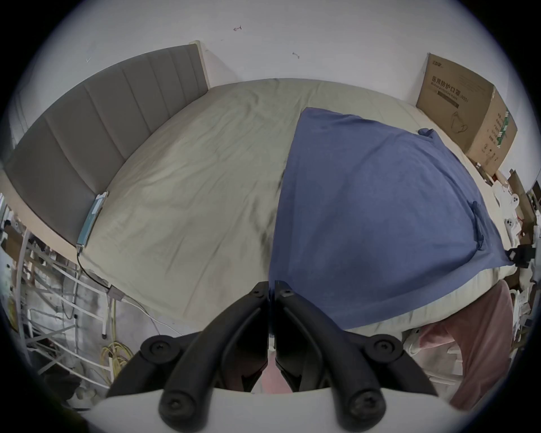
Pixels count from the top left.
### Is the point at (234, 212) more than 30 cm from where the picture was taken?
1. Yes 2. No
2

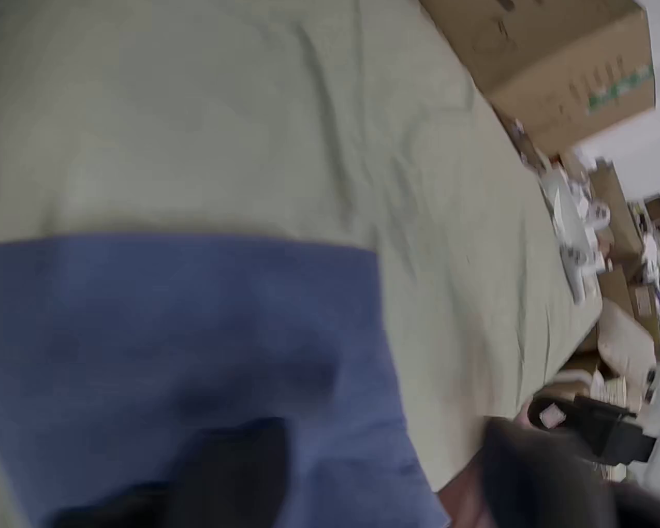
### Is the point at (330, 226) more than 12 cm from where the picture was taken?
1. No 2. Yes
2

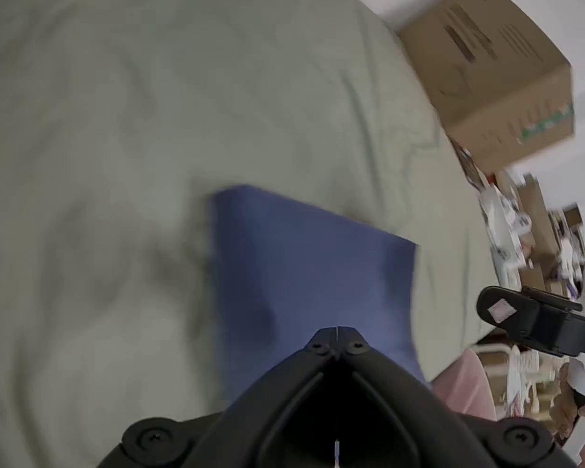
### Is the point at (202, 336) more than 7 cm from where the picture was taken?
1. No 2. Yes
2

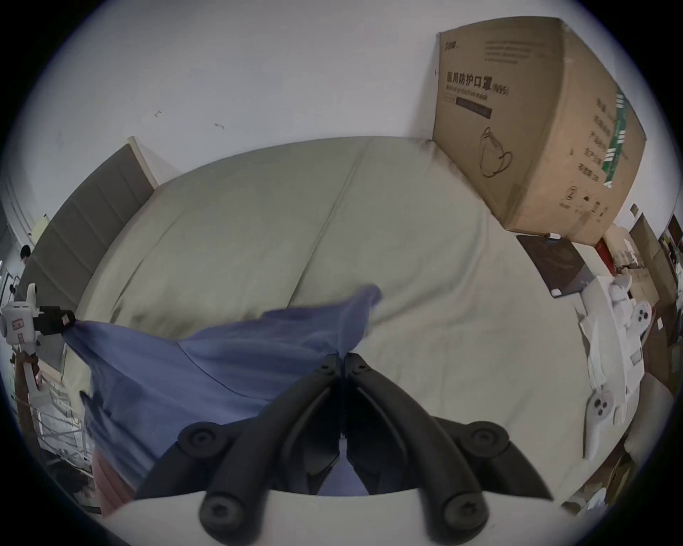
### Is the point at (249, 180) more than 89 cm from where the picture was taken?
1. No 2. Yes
1

